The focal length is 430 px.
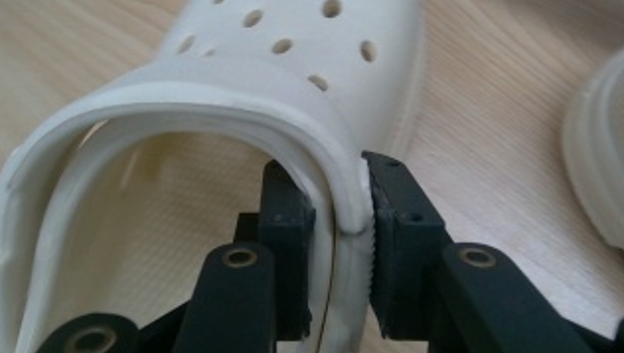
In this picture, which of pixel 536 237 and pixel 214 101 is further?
pixel 536 237

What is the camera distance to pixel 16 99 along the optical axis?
223 millimetres

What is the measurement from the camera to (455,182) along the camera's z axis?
0.188m

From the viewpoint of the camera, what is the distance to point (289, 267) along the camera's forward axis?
0.078 meters

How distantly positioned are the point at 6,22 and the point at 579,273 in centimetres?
31.8

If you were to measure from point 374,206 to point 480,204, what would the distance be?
11.2 centimetres

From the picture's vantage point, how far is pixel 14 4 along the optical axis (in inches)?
9.56

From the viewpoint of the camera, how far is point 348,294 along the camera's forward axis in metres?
0.088

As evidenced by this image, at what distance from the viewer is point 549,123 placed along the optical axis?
19.2cm

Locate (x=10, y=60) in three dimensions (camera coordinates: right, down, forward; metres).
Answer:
(-0.170, -0.066, 0.232)

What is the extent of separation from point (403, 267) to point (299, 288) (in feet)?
0.063

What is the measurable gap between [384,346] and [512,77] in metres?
0.133

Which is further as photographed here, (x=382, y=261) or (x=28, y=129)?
(x=28, y=129)

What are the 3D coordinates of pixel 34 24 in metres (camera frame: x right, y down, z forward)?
(-0.160, -0.088, 0.237)

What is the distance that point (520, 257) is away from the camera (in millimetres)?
177

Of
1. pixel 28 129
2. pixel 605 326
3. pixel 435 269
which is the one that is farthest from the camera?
pixel 28 129

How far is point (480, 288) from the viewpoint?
0.212 ft

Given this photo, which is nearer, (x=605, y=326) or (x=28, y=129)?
(x=605, y=326)

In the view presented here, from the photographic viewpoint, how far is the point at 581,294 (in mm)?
171

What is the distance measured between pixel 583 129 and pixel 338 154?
0.141 m

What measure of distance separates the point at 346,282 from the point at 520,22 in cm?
18.0

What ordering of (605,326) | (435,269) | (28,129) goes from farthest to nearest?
(28,129)
(605,326)
(435,269)

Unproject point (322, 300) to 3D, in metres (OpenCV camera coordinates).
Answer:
(0.002, 0.025, 0.088)
